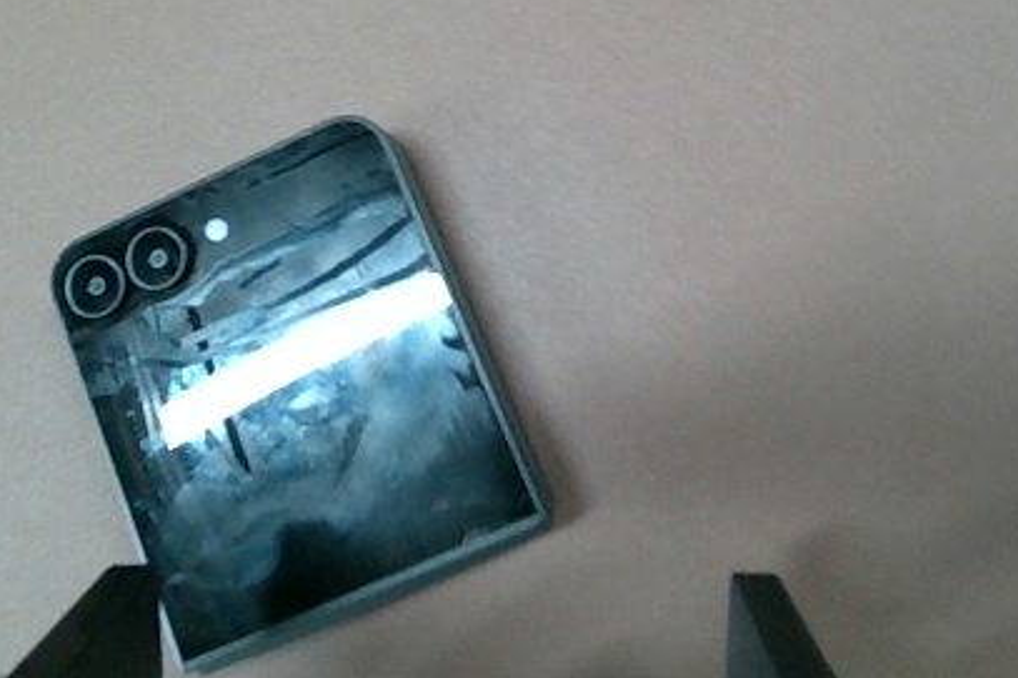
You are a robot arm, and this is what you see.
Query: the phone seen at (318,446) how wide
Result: Around 0.072 metres across.
